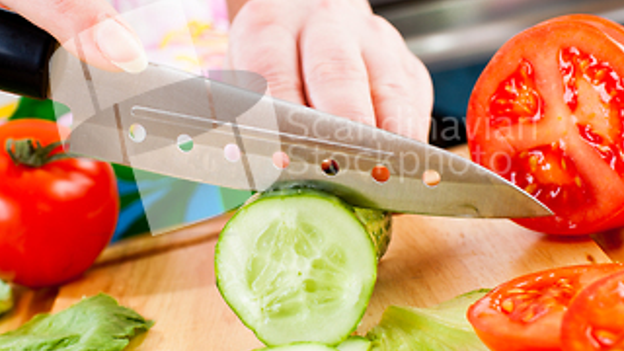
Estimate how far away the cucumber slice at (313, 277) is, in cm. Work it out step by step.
Edges: (215, 247), (387, 247)
True span ≈ 5.3 cm
Span in the image = 387 − 215 = 172 px
Focal length ≈ 1300 px
Distance = focal length × true span / span in the image = 1300 × 5.3 / 172 = 40.1 cm
